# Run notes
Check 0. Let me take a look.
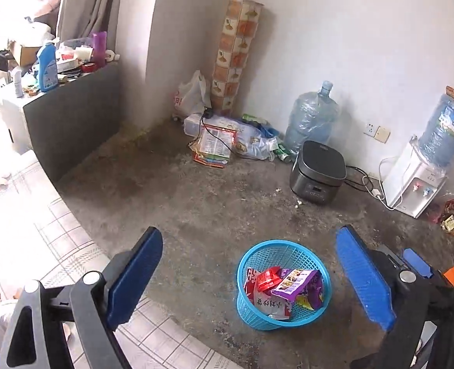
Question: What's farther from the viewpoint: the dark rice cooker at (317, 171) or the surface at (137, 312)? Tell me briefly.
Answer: The more distant is the dark rice cooker at (317, 171).

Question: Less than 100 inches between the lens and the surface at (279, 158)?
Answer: yes

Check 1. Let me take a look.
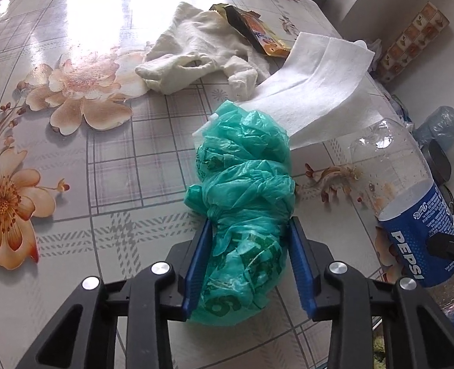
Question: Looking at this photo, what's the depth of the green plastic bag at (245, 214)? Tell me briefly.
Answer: Maybe 4.5 inches.

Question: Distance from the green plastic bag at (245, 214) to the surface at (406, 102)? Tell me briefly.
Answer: Approximately 74.0 inches.

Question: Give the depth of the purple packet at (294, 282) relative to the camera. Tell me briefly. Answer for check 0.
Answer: Depth: 21.4 inches.

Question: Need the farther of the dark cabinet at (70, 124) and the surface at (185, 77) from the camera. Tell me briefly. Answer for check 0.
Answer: The surface at (185, 77) is more distant.

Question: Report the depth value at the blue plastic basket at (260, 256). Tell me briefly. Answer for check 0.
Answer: Close to 25.9 inches.

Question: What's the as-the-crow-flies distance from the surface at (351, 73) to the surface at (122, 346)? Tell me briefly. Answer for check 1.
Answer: About 9.6 inches.

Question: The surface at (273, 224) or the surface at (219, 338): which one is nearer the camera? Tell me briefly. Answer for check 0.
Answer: It looks like the surface at (219, 338) is nearer.

